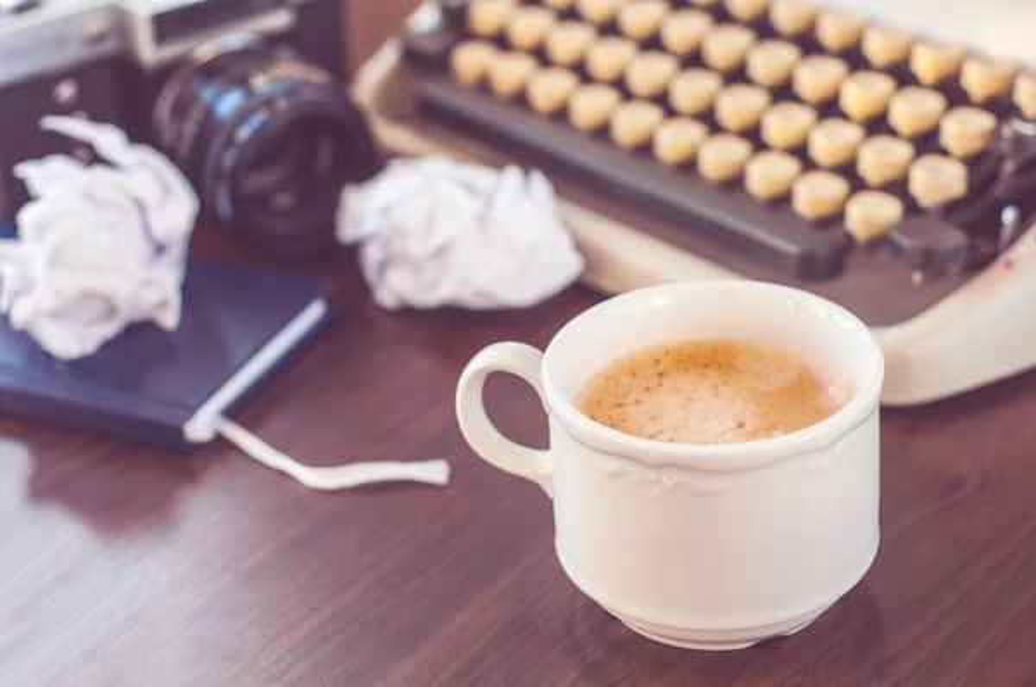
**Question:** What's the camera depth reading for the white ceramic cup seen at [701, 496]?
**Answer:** Somewhere near 471 mm.

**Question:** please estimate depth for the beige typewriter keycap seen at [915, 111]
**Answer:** Approximately 605 mm.

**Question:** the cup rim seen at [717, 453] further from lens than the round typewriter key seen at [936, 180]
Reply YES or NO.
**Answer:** NO

